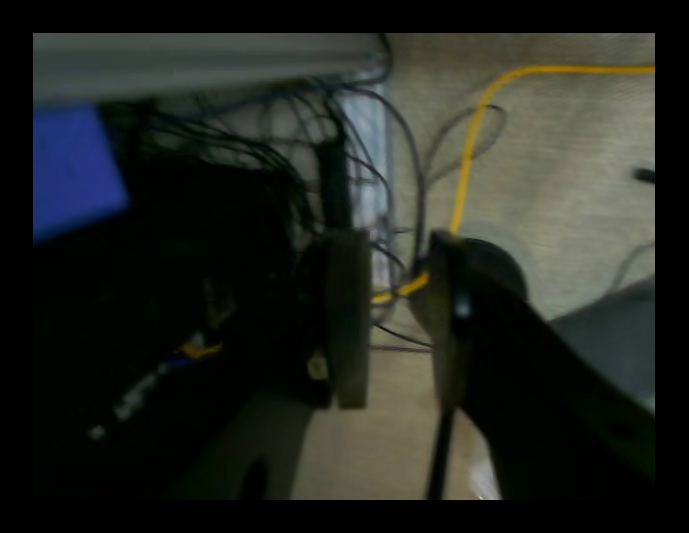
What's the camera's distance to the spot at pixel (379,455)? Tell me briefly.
Approximately 990 mm.
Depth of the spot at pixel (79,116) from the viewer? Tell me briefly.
188 mm.
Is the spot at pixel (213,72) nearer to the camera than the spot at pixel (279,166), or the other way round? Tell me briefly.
The spot at pixel (213,72) is nearer the lens.
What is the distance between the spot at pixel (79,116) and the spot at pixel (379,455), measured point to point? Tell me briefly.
Straight line: 973 mm.
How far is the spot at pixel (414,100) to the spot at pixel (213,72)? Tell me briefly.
My estimate is 416 mm.
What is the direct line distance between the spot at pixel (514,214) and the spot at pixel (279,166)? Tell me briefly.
That's roughly 405 mm.
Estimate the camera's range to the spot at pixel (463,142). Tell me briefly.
Maybe 627 mm.
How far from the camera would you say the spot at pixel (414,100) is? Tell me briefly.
629 mm or so.
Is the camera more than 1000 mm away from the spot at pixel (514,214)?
Nope.
